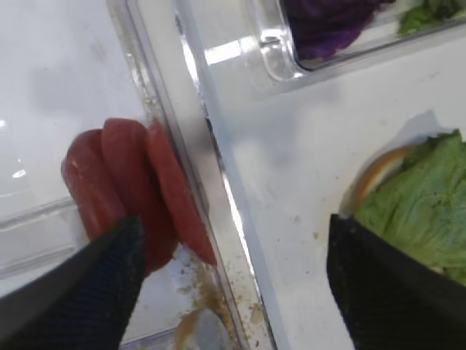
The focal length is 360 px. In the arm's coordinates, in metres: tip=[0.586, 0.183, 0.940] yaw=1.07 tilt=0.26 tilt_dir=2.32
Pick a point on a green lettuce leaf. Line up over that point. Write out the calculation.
Green lettuce leaf: pixel (416, 211)
Where the gripper would land: (220, 180)
Gap right in the image ≈ 0.113 m
Gap up in the image ≈ -0.015 m
Image right, in the arm's axes = (cos(yaw), sin(yaw)) = (cos(1.07), sin(1.07)) = (0.480, 0.877)
Image up, in the arm's axes = (-sin(yaw), cos(yaw)) = (-0.877, 0.480)
Move = gap right · image right + gap up · image up = 0.113 · (0.480, 0.877) + (-0.015) · (-0.877, 0.480) = (0.067, 0.092) m
New position = tip + move = (0.586, 0.183) + (0.067, 0.092) = (0.653, 0.275) m
Distance to move = √(0.067² + 0.092²) = 0.114 m
Lined up before moving (within 0.02 m)? 0.114 ≥ 0.02, so no
